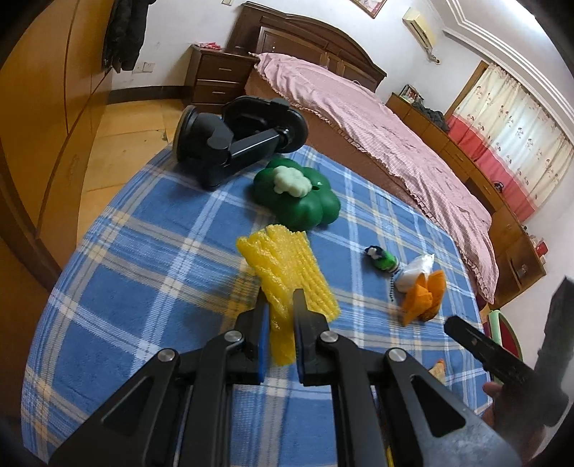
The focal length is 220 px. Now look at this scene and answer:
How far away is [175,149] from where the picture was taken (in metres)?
0.18

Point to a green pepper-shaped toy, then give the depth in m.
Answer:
(297,200), 0.199 m

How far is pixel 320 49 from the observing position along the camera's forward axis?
5.185 feet

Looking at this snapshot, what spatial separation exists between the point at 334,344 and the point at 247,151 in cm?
18.2

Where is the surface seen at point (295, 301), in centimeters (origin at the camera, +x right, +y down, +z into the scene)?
(0.4, 3.4, 10.6)

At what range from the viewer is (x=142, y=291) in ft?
0.40

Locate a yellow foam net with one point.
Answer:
[287, 272]

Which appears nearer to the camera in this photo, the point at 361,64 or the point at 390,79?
the point at 361,64

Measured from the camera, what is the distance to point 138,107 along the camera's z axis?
119.1 centimetres

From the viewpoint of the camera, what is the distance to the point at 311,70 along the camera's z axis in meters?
1.39

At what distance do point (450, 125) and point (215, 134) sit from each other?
3524mm

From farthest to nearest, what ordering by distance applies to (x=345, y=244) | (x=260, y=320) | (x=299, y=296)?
(x=345, y=244) > (x=299, y=296) > (x=260, y=320)

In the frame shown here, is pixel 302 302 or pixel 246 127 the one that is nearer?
pixel 302 302

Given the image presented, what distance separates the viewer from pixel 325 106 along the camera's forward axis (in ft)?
3.22

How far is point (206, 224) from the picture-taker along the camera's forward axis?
0.581ft

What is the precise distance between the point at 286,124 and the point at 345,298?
207 mm

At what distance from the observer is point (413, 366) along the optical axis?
5.7 cm

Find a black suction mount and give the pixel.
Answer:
(233, 143)

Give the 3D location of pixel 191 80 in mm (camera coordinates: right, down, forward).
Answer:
(-684, -1111, 1208)

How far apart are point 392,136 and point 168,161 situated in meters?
1.38

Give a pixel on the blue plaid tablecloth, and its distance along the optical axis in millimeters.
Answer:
[143,287], 123 millimeters
